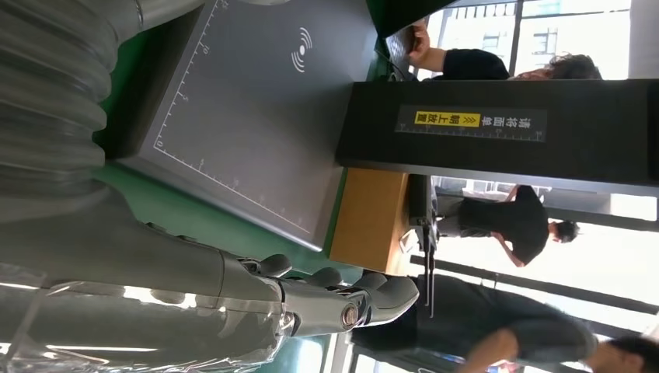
which one closer to camera, the point at x=402, y=123 or the point at x=218, y=165? Use a full sentence.
Between the point at x=402, y=123 and the point at x=218, y=165, the one more in the foreground is the point at x=218, y=165.

Please tell me the depth of the point at x=568, y=298 as seen from the camera. Answer in millimetres. No need to be exact. Use a full sentence.
Seen from the camera, the point at x=568, y=298 lies at a depth of 2740 mm.

Work out how far the point at x=163, y=166 is from the camera's viewpoint. Answer in millimetres. No need to be exact. Tell me briefly.
The point at x=163, y=166 is at a depth of 276 mm.

which of the point at x=301, y=205 and the point at x=201, y=183 does the camera see from farther away
Use a full sentence.
Comparing how far the point at x=301, y=205 and the point at x=201, y=183 are from the camera, the farther is the point at x=301, y=205.

The point at x=179, y=200 is how far from the camera in millimetres? No need to be exact. Use a full sentence.
The point at x=179, y=200 has a depth from the camera of 328 mm.

Any idea how far the point at x=301, y=205 is from the point at x=201, y=183 in millimetres? No need to be exact. Use a full sentence.
As the crow flies, the point at x=301, y=205 to the point at x=201, y=183 is 195 mm.

